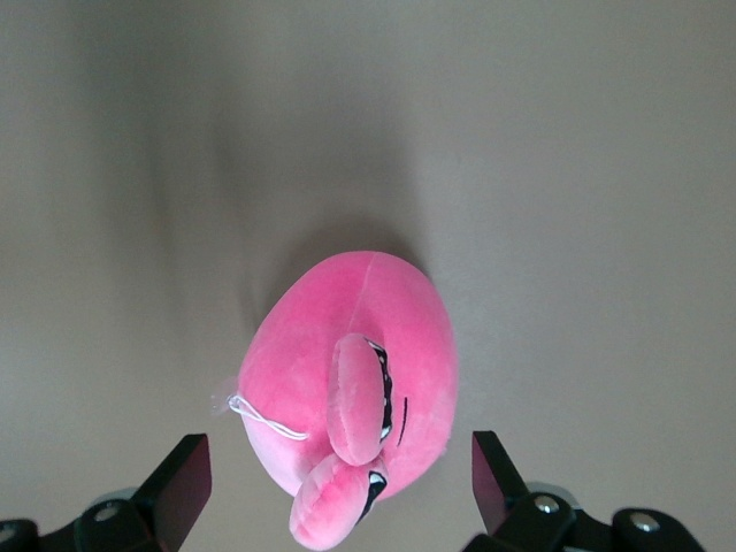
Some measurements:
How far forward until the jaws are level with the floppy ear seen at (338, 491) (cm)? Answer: around 5.4 centimeters
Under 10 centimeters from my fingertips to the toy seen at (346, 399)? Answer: yes
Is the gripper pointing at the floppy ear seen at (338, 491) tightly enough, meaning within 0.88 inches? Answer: no
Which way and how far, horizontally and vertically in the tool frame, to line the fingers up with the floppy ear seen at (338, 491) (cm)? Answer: left 0.5 centimeters, down 5.5 centimeters
